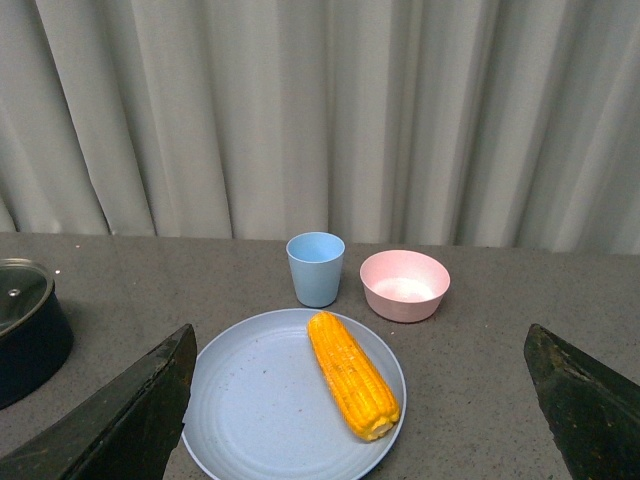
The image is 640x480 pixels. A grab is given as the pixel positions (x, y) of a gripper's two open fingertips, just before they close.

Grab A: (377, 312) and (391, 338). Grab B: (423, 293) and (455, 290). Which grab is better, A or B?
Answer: B

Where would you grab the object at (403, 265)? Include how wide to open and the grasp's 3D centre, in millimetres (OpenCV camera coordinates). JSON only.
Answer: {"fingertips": [[419, 294], [461, 306]], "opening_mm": 56, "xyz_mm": [159, 74, 532]}

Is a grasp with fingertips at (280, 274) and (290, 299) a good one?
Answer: No

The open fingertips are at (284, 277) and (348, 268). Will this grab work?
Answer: Yes

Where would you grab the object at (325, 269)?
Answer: [[282, 275], [349, 275]]

